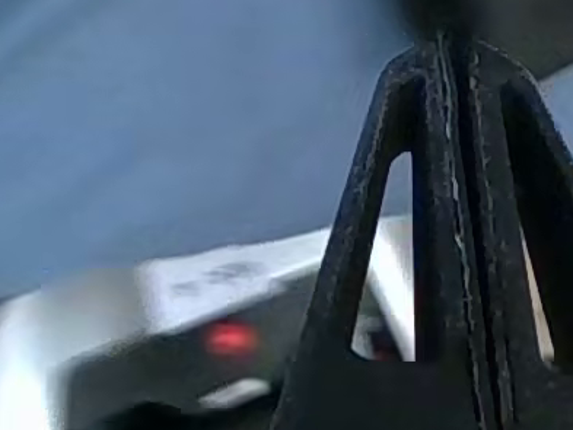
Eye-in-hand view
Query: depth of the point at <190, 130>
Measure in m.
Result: 0.359 meters
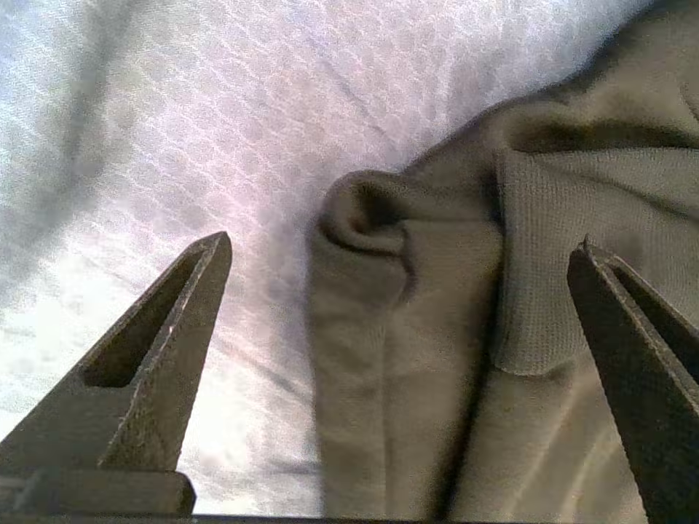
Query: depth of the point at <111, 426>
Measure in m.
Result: 0.066 meters
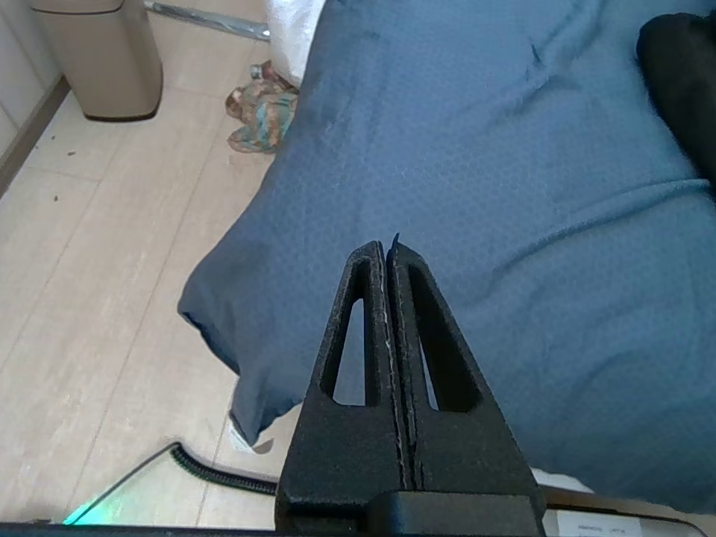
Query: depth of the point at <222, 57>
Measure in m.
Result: 1.529 meters
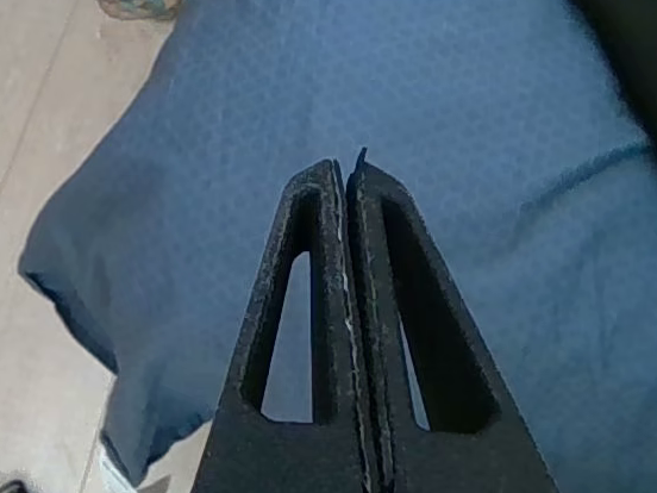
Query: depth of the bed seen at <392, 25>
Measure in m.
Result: 0.376 meters
